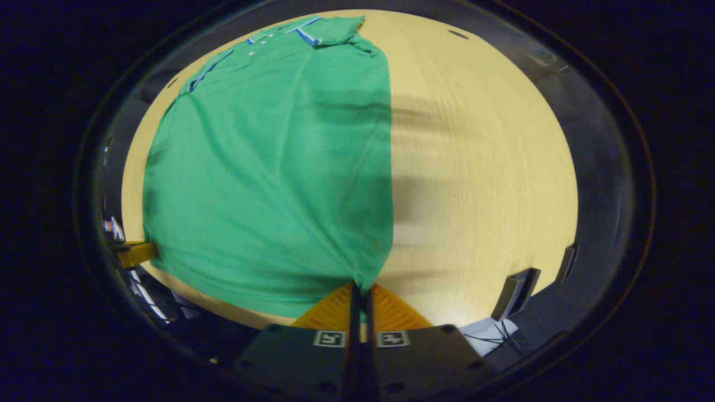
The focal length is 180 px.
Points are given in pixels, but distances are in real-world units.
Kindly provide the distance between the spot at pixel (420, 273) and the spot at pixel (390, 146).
They're about 0.116 m apart.

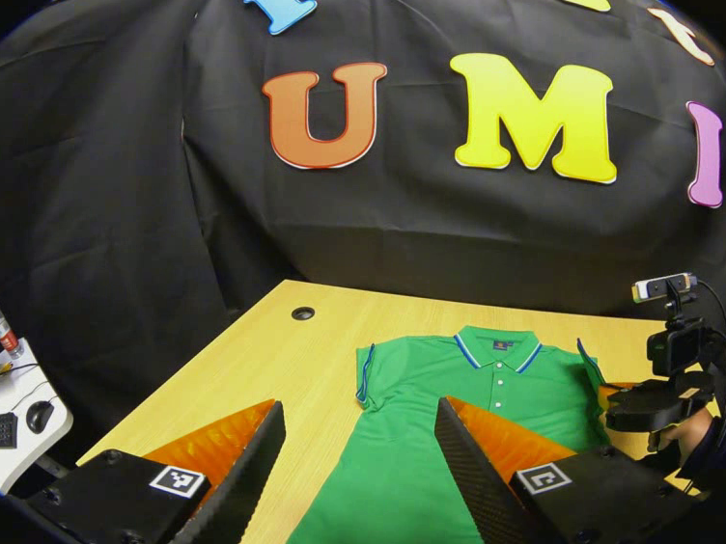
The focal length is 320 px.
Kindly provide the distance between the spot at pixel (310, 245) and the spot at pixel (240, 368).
They're about 0.379 m apart.

